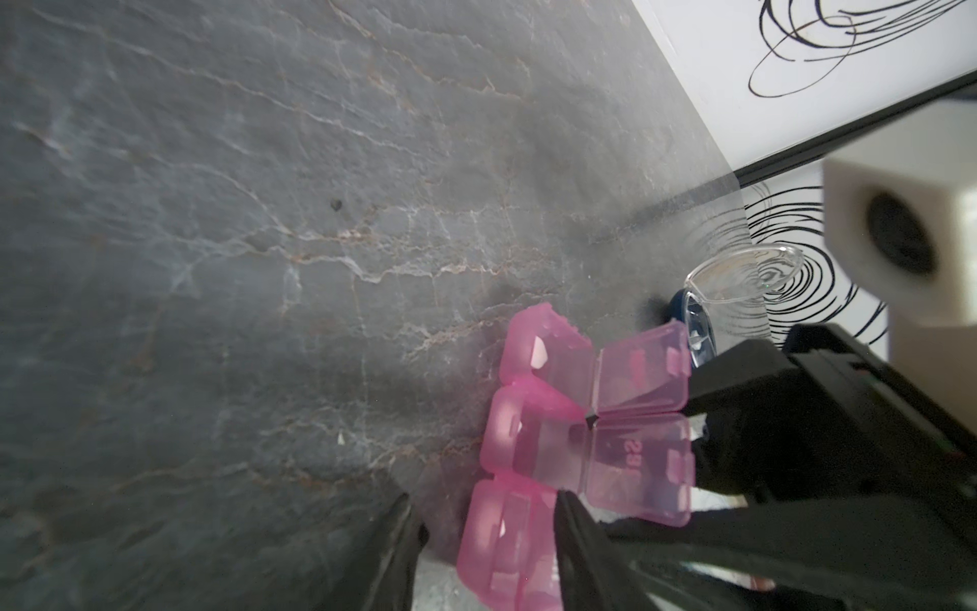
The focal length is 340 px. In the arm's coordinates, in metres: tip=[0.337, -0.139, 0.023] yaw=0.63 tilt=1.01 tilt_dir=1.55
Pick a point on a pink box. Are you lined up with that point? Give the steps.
Pink box: pixel (534, 439)
Going straight down, the gripper lands at: (444, 492)
Error right in the image ~ 0.020 m
Error up in the image ~ 0.015 m
Image right, in the arm's axes = (cos(yaw), sin(yaw)) = (cos(0.63), sin(0.63)) = (0.808, 0.589)
Image up, in the arm's axes = (-sin(yaw), cos(yaw)) = (-0.589, 0.808)
Move = error right * image right + error up * image up = 0.020 * (0.808, 0.589) + 0.015 * (-0.589, 0.808) = (0.007, 0.024) m
New position = tip + move = (0.337, -0.139) + (0.007, 0.024) = (0.344, -0.115) m
Distance to move = sqrt(0.007**2 + 0.024**2) = 0.025 m
Lined up (within 0.02 m)? 0.025 >= 0.02, so no
